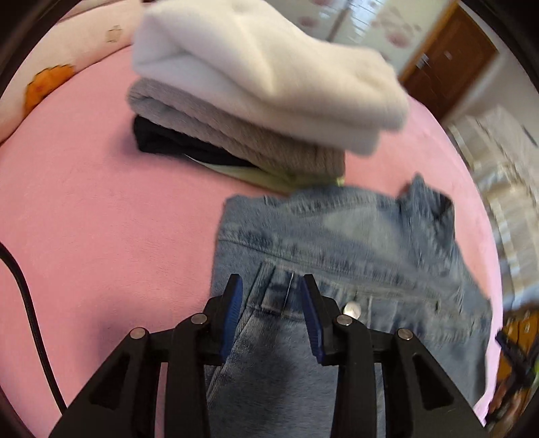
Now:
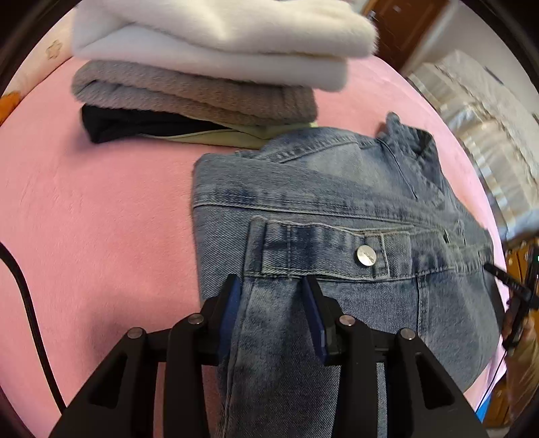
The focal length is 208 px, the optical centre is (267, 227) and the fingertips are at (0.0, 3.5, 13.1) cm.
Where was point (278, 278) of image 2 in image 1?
[272, 314]
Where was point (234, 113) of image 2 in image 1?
[269, 160]
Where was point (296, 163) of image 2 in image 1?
[313, 219]
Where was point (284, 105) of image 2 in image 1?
[314, 162]
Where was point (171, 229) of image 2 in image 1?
[196, 251]
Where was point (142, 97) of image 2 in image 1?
[191, 125]
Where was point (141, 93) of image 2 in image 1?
[191, 121]
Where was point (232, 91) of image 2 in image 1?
[271, 140]
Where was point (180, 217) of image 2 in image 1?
[205, 243]
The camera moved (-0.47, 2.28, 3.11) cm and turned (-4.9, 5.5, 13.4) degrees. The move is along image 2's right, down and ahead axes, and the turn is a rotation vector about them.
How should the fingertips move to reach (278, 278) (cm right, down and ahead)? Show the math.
In image 1: (272, 314)
Lens distortion: too large to triangulate
Estimated depth ≈ 12.6 cm
Right of the camera = (x − centre x) × depth ÷ focal length = (278 − 267) × 12.6 ÷ 208 = 0.7 cm
Down from the camera = (y − centre y) × depth ÷ focal length = (278 − 227) × 12.6 ÷ 208 = 3.1 cm
Offset = (right, down, depth) − fingertips = (0.7, 3.1, 12.6) − (0.0, 3.5, 13.1) = (0.7, -0.4, -0.5) cm
Between the fingers? yes
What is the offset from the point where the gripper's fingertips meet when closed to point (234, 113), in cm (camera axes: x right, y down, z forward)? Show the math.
In image 1: (269, 160)
Lens distortion: too large to triangulate
Estimated depth ≈ 18.0 cm
Right of the camera ≈ -3.3 cm
Down from the camera ≈ -11.2 cm
Offset = (right, down, depth) − fingertips = (-3.3, -11.2, 18.0) − (0.0, 3.5, 13.1) = (-3.3, -14.7, 4.9) cm
Between the fingers? no
